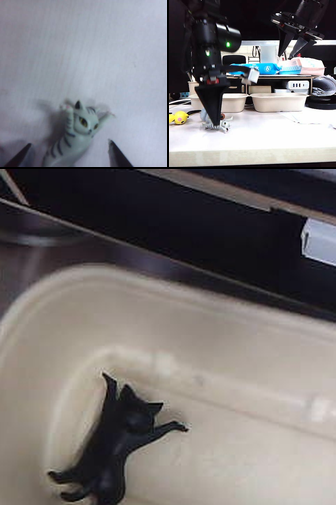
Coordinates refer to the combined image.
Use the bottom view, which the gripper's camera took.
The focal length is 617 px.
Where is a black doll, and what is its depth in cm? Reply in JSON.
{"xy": [109, 451], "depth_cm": 26.1}
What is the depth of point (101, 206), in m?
0.250
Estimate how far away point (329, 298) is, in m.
0.231
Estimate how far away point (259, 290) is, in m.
0.253
